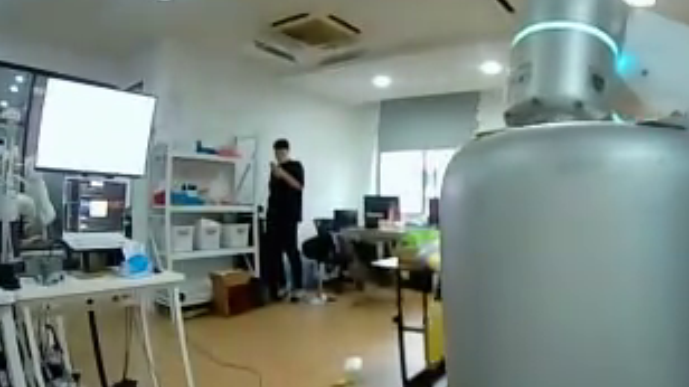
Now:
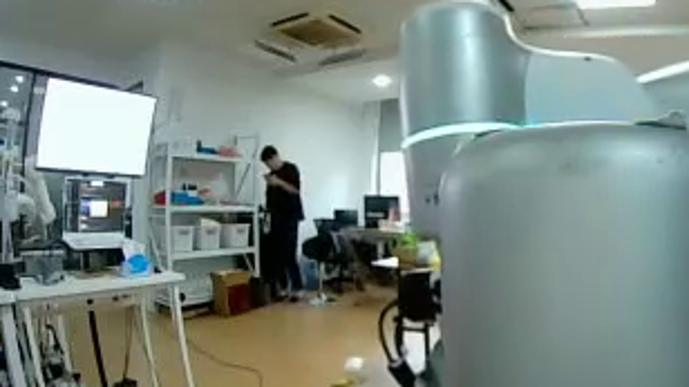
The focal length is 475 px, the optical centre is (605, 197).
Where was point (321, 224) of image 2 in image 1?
[320, 225]
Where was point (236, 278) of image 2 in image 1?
[235, 278]
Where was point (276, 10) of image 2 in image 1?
[276, 10]
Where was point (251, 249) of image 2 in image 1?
[251, 249]
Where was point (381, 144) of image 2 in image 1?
[381, 144]
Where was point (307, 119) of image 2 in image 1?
[307, 119]
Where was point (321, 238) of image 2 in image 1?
[320, 238]
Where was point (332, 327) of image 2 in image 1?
[331, 327]
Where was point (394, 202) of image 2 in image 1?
[394, 202]
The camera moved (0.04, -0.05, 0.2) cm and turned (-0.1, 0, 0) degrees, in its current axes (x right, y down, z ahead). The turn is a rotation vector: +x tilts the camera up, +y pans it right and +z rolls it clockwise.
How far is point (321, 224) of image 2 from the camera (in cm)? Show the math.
Match in image 1: (320, 225)
Lens distortion: too large to triangulate
Depth ~ 460.5 cm
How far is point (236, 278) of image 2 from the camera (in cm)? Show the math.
Match in image 1: (235, 278)
Lens distortion: too large to triangulate
Depth ~ 329.4 cm
